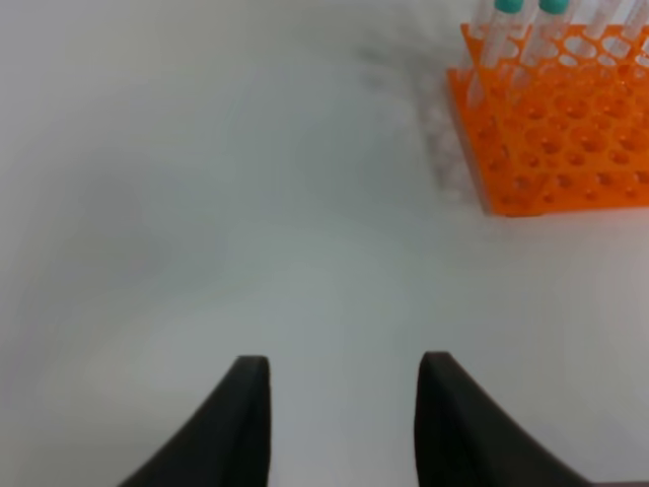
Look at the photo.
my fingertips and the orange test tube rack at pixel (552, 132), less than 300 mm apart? No
